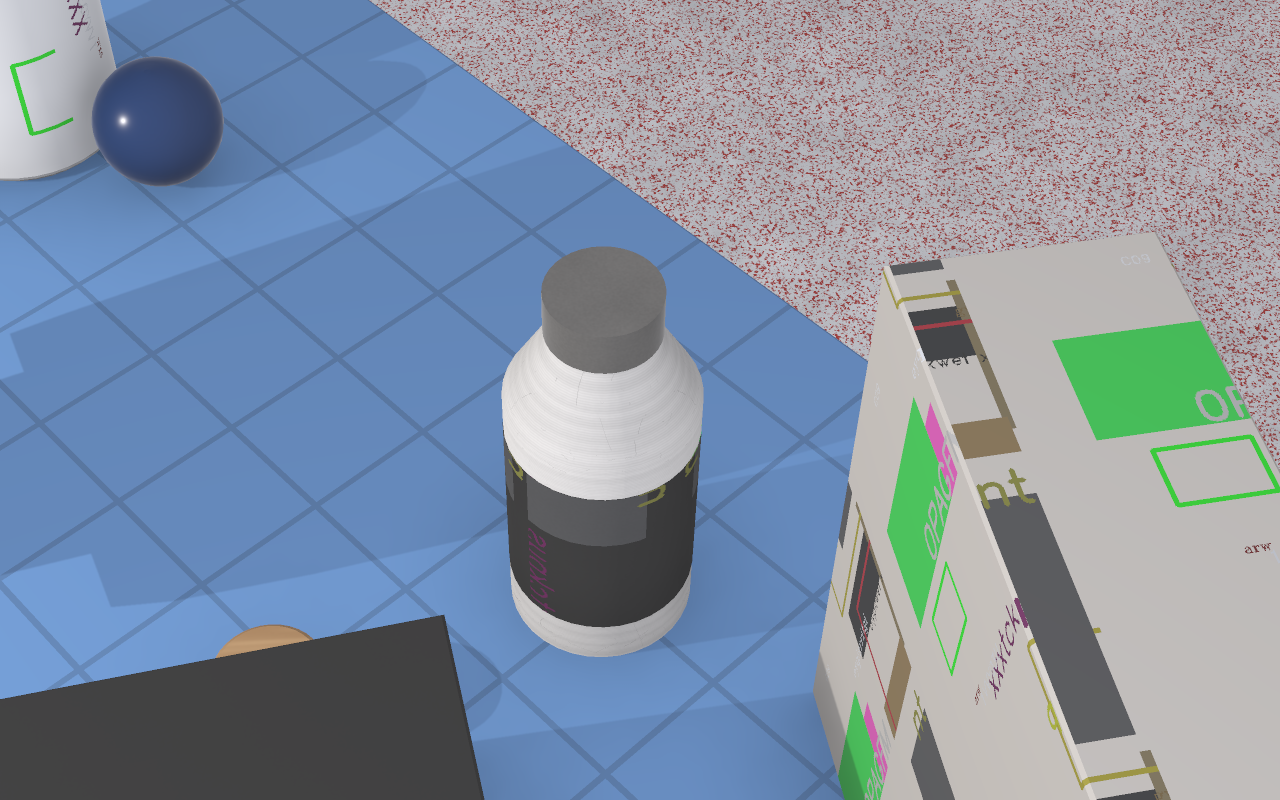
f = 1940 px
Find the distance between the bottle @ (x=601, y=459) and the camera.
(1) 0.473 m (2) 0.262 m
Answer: 1
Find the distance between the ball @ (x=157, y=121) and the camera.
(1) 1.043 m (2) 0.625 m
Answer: 2
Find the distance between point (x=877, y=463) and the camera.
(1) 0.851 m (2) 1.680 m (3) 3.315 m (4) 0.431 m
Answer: 4
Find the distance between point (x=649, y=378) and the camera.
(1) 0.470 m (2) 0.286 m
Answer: 1
